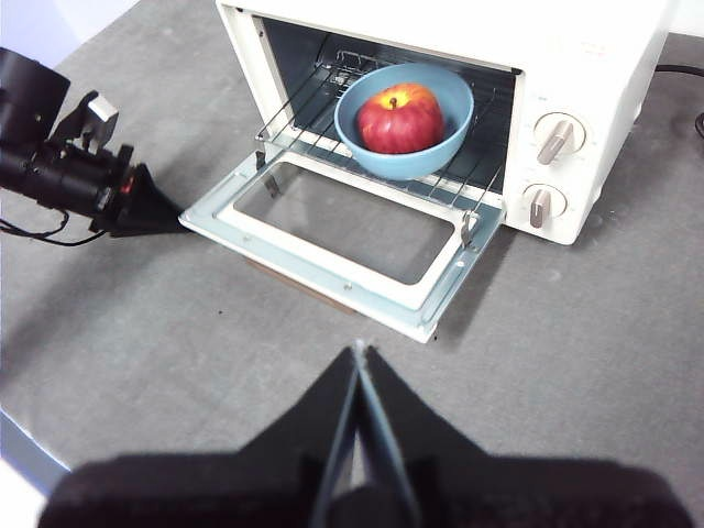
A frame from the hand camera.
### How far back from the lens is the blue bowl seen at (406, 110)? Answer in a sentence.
The distance between the lens and the blue bowl seen at (406, 110) is 41.2 cm.

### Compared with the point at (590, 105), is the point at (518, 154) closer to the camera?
no

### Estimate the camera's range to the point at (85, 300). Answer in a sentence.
From the viewpoint of this photo, the point at (85, 300) is 54.7 cm away.

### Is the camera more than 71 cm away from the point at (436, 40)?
no

